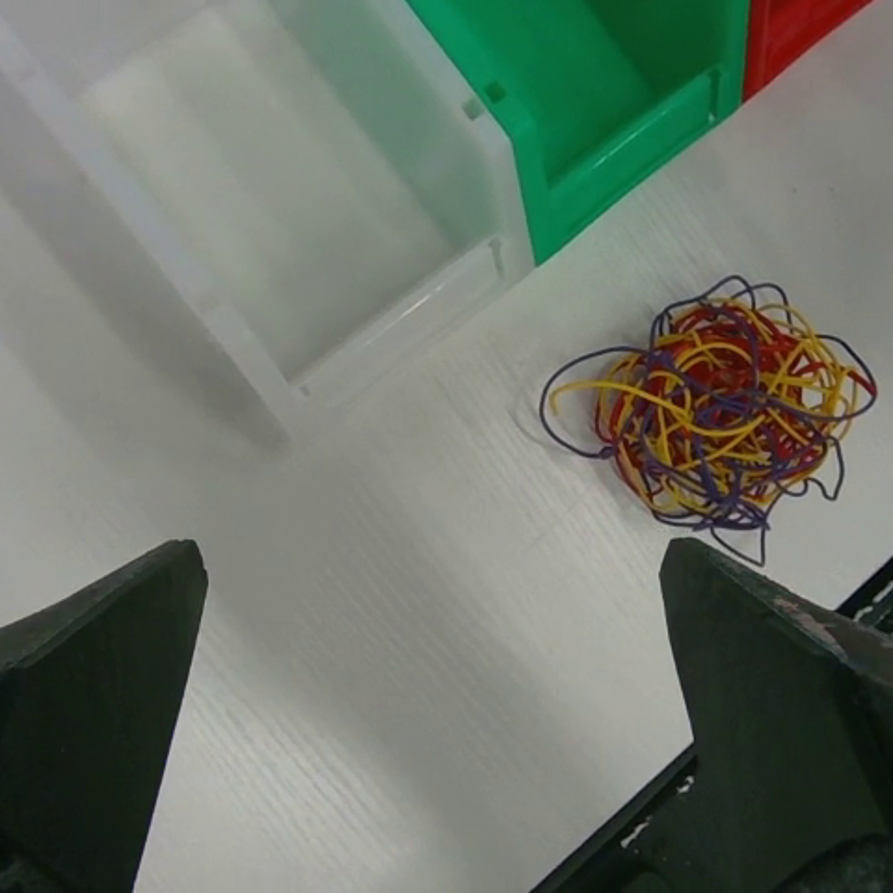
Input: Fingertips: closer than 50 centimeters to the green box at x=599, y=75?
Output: yes
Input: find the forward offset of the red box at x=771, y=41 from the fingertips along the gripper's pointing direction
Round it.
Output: 26 centimeters
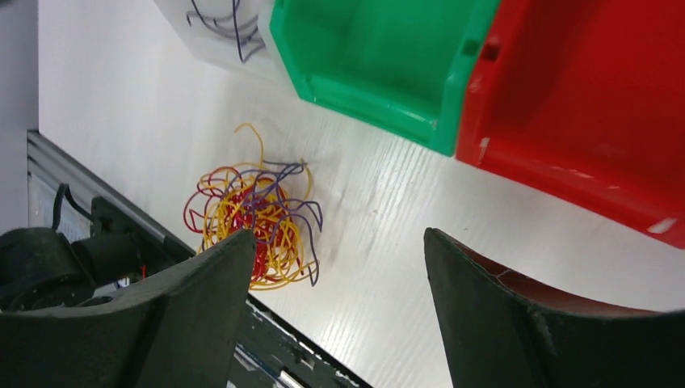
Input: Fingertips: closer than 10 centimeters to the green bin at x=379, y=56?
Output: no
